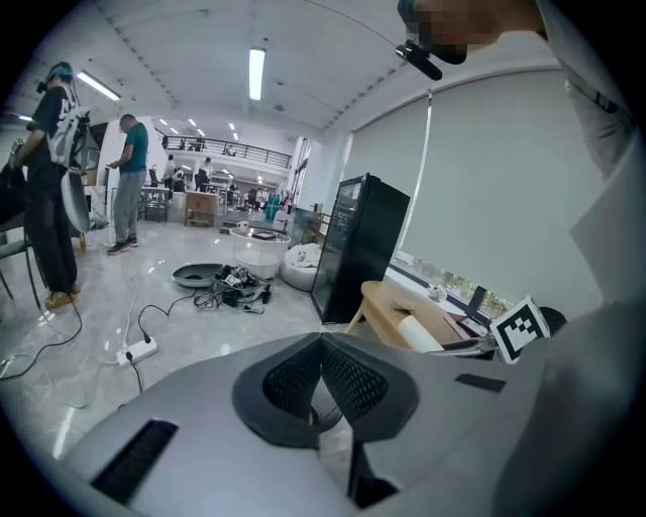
1. Of point (238, 167) and point (310, 219), which sits deeper in the scene?
point (238, 167)
2. Point (428, 186) closer than point (190, 162)? True or false?
true
3. Tell me the distance from the camera to point (364, 183).
81 cm
4. How far is it from point (238, 167) over to point (310, 219)?
536 cm
